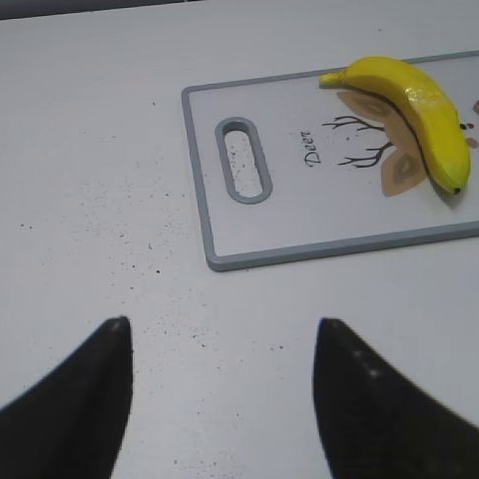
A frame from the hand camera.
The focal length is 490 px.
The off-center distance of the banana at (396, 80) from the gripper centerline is 16.3 cm right.
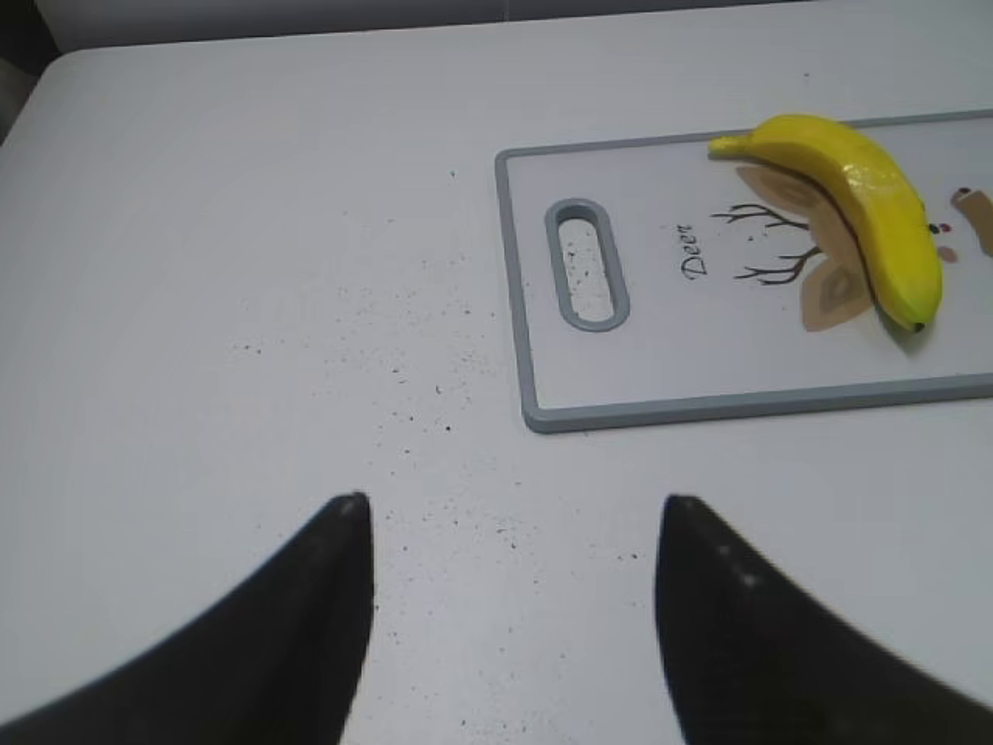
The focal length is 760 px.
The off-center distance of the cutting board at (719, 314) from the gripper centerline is 11.7 cm right.
